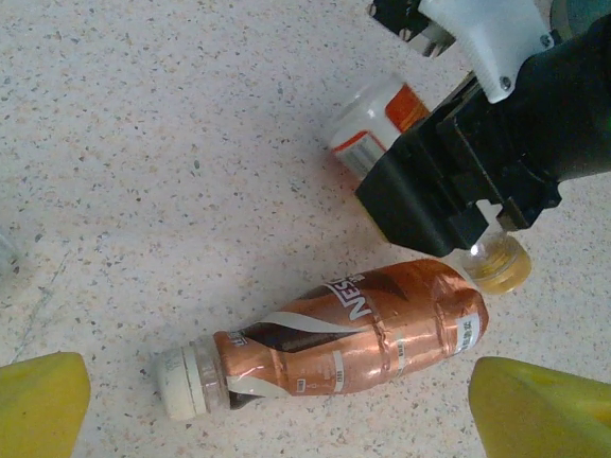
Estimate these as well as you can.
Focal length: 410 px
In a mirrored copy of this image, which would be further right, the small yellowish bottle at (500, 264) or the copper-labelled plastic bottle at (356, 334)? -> the copper-labelled plastic bottle
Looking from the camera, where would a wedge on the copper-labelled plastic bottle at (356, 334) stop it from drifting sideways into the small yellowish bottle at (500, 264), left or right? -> right
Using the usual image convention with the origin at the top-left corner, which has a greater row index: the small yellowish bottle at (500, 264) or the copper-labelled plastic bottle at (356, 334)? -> the copper-labelled plastic bottle
